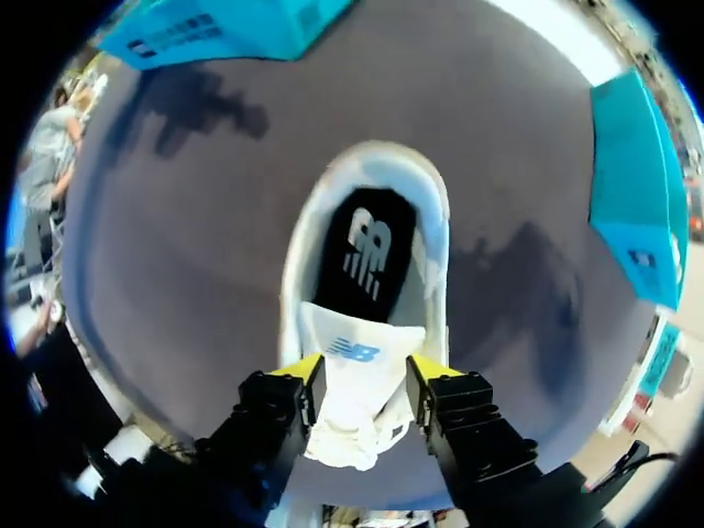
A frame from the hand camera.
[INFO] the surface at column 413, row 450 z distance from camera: 9.7 inches.
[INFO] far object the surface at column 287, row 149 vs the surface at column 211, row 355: The surface at column 211, row 355.
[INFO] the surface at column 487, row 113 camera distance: 7.0 inches.
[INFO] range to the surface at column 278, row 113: 6.8 inches.
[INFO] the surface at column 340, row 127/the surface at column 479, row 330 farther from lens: The surface at column 479, row 330.
